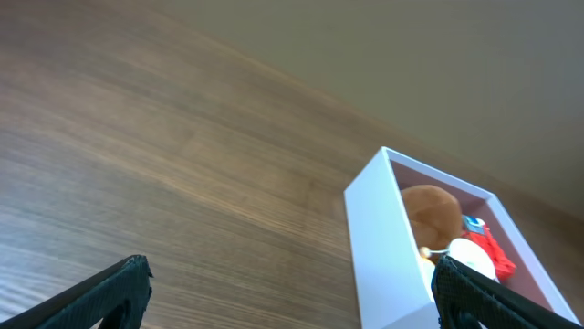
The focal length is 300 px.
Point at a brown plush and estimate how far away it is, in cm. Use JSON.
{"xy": [432, 206], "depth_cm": 33.6}
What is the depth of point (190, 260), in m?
0.258
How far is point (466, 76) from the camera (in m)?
0.575
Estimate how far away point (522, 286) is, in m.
0.324
